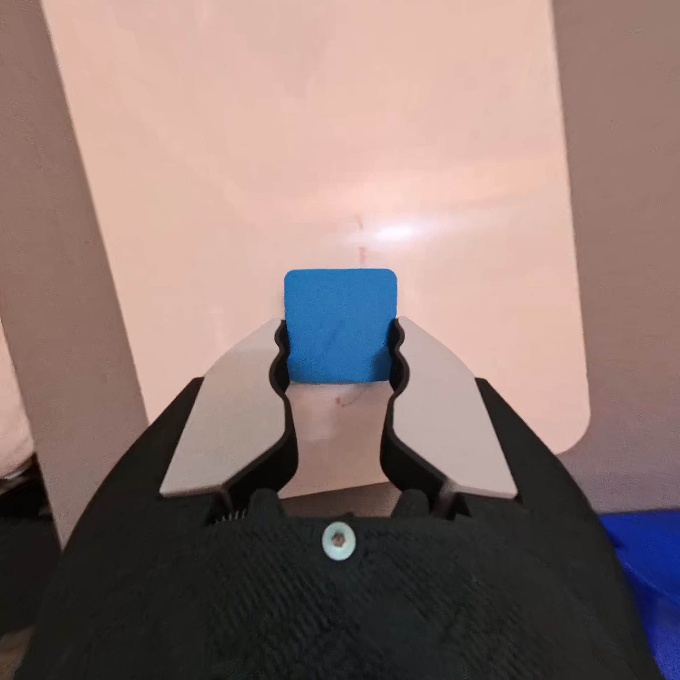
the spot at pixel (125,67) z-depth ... 14 cm
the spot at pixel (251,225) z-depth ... 14 cm
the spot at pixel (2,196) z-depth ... 14 cm
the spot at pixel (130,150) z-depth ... 14 cm
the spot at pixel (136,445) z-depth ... 7 cm
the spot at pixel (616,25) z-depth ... 14 cm
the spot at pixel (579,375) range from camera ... 15 cm
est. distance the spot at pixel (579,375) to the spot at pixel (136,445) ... 19 cm
